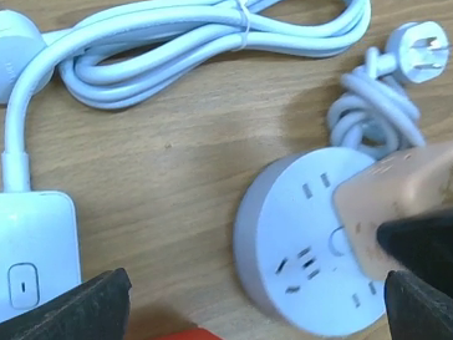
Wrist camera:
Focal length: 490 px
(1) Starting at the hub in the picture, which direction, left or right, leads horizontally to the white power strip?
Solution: left
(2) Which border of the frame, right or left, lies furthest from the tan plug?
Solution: left
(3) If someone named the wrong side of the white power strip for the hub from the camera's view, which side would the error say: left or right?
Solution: left
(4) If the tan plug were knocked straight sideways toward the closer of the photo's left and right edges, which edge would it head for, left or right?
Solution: right
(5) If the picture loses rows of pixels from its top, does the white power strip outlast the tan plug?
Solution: yes
